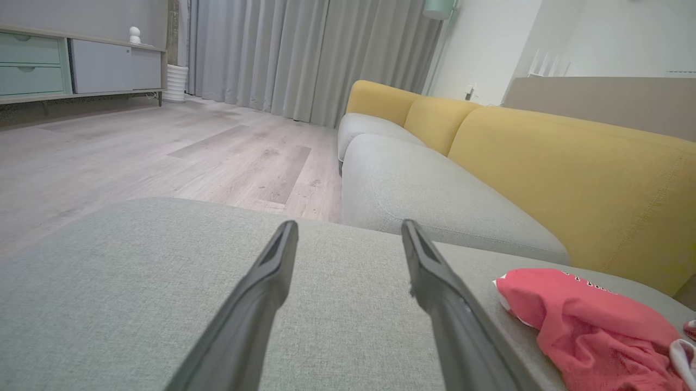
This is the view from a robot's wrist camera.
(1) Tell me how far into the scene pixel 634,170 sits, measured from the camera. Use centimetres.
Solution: Approx. 61.9 centimetres.
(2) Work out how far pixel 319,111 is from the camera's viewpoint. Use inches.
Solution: Approx. 138.0 inches.
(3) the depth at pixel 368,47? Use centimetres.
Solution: Approx. 322.5 centimetres.
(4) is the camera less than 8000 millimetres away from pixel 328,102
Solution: Yes.
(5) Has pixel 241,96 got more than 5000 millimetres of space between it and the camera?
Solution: No.
